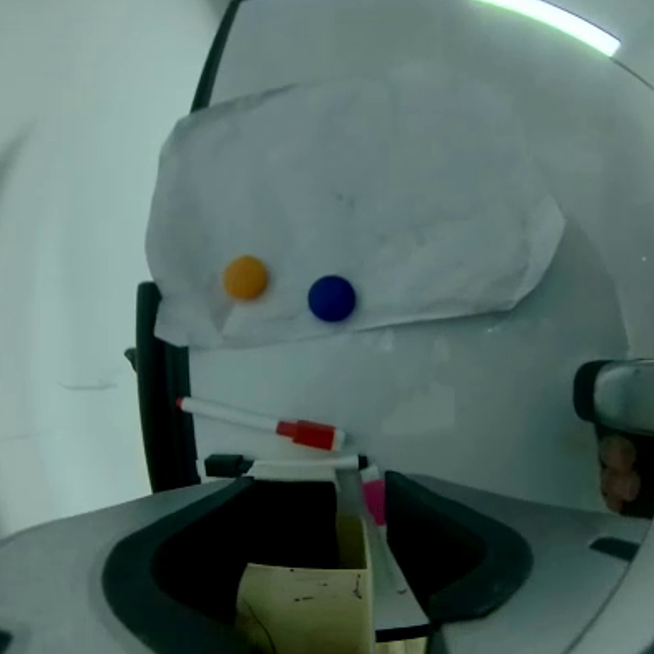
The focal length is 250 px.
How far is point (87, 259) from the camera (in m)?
0.317
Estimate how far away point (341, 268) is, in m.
0.155
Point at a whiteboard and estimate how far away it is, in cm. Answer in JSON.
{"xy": [475, 409], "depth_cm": 15.0}
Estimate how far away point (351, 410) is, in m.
0.159
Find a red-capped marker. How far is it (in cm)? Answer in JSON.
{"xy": [269, 425], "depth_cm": 16.1}
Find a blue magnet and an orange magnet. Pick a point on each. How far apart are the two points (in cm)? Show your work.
Blue magnet: at (332, 299), depth ~ 15.0 cm
Orange magnet: at (246, 276), depth ~ 15.8 cm
Offset across the image ~ 5.9 cm
Depth offset = 15.8 - 15.0 = 0.8 cm
Distance = sqrt(offset across the image**2 + depth offset**2) = sqrt(5.9**2 + 0.8**2) = 6.0 cm
